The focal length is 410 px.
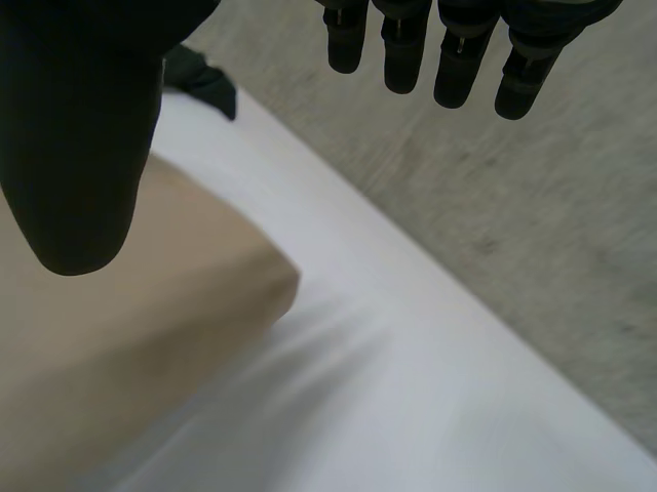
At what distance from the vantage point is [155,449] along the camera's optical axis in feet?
0.635

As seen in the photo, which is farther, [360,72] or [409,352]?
[360,72]

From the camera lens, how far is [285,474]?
0.722 ft

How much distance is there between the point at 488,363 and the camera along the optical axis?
1.520ft

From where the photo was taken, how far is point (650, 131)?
48.8 centimetres

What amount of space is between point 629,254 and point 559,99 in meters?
0.221

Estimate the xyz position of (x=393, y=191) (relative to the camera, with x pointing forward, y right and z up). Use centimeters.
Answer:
(66.9, 11.4, 8.5)

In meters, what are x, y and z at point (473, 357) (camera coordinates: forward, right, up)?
(0.452, 0.167, -0.129)

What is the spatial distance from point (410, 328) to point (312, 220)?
17.2 cm

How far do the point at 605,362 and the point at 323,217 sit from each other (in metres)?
0.428

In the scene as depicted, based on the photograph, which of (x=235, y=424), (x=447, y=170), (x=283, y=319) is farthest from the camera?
(x=447, y=170)

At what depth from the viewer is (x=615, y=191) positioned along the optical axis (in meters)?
0.513

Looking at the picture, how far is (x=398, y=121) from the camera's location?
65.0 cm

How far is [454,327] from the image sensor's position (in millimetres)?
486

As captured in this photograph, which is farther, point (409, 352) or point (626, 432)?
point (626, 432)

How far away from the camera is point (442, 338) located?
0.445 metres

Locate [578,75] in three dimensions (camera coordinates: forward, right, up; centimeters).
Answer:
(51.8, 32.8, 21.7)

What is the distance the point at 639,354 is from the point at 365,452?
46.2cm

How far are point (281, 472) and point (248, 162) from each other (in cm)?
39.2

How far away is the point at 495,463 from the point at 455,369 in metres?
0.098

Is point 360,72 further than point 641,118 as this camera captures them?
Yes

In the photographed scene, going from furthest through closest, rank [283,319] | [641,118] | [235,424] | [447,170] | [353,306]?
[447,170] > [641,118] > [353,306] > [283,319] > [235,424]

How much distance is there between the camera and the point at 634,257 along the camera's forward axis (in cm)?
51.1
